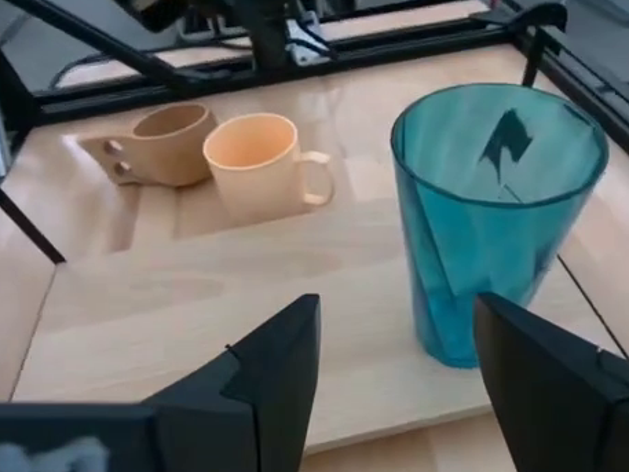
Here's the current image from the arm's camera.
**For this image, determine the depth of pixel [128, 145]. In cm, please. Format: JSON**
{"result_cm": 49.2}

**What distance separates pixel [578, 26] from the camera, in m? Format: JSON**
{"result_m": 2.389}

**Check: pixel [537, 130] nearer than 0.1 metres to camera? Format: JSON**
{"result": false}

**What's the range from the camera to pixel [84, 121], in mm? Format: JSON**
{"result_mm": 661}

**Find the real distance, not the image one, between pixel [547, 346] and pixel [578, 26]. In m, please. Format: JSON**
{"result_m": 2.997}

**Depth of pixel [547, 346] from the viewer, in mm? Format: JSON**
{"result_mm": 72}

